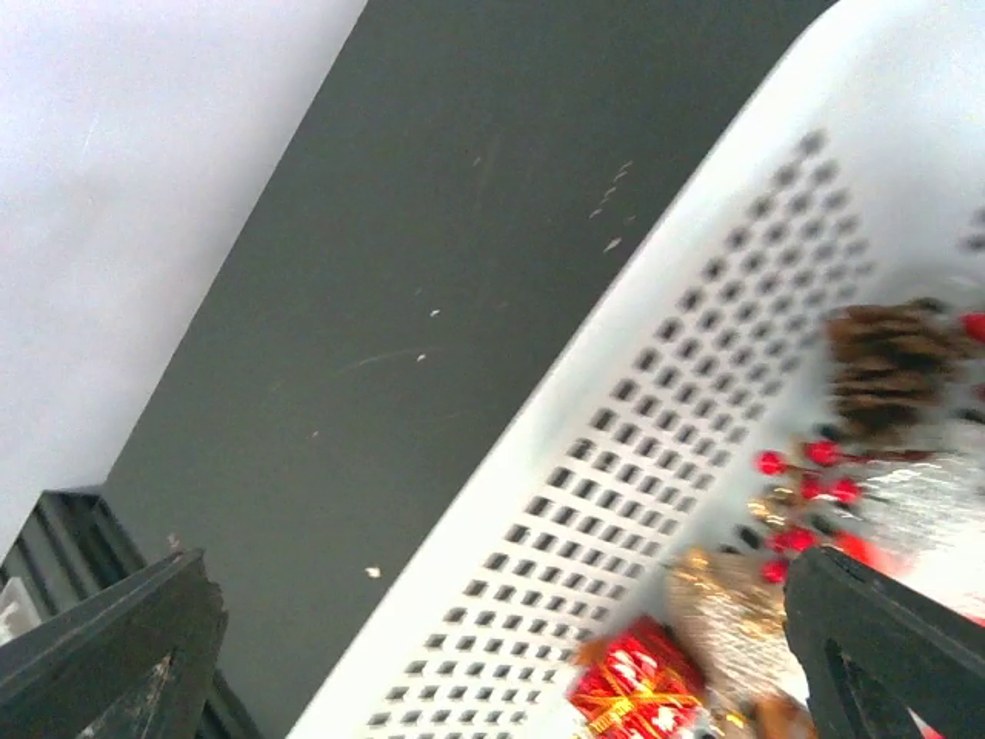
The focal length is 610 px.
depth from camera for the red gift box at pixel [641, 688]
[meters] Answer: That's 0.192 meters.
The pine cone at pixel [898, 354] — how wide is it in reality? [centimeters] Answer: About 4.1 centimeters.
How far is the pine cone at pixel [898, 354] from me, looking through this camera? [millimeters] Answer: The pine cone at pixel [898, 354] sits about 190 millimeters away.
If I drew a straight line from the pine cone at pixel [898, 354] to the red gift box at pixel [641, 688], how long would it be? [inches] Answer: About 5.3 inches apart.
